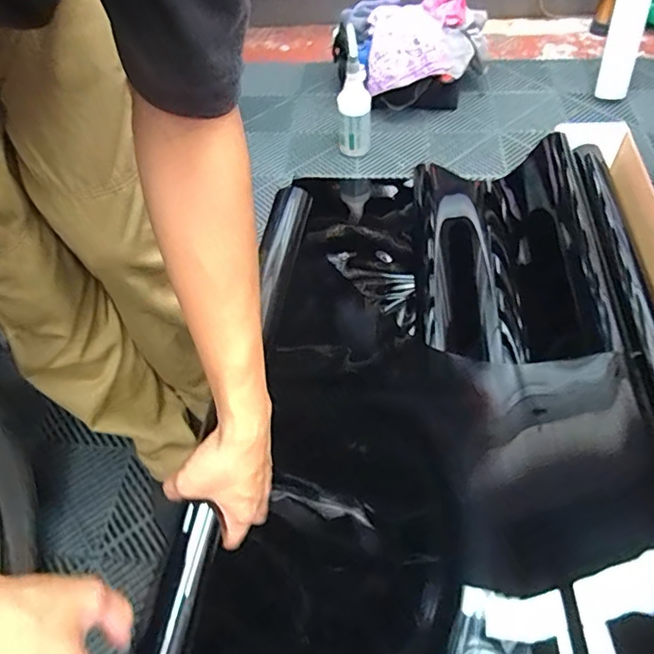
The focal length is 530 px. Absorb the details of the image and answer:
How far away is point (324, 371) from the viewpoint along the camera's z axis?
122.7 centimetres

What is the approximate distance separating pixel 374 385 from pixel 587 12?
1527 millimetres

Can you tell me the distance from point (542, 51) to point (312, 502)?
5.440 feet

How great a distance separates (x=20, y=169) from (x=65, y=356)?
0.799 ft

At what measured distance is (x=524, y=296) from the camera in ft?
3.668

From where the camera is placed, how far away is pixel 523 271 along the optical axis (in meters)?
1.157

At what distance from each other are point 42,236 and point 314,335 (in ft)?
2.510

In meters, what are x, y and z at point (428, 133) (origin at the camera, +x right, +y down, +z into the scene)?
(0.287, -0.549, 1.496)

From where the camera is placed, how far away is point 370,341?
1222mm

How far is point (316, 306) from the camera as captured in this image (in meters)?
1.277

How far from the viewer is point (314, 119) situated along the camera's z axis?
1.530 meters

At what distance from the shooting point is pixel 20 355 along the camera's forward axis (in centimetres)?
69.8

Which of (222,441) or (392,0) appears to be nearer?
(222,441)

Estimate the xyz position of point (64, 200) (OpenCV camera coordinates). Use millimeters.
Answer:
(-256, -123, 514)

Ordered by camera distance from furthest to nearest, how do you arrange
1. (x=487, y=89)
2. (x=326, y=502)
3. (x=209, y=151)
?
(x=487, y=89), (x=326, y=502), (x=209, y=151)

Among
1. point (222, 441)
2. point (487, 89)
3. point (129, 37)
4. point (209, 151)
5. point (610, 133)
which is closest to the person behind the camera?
point (129, 37)

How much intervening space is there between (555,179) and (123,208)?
103.3 cm

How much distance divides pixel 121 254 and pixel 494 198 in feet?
3.280

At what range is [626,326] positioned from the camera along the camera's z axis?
0.947 m

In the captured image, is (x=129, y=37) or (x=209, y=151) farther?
(x=209, y=151)

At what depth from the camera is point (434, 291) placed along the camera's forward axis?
4.016 feet

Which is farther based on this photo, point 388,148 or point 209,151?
point 388,148

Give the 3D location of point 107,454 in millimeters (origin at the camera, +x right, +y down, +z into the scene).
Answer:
(-419, 244, 1006)
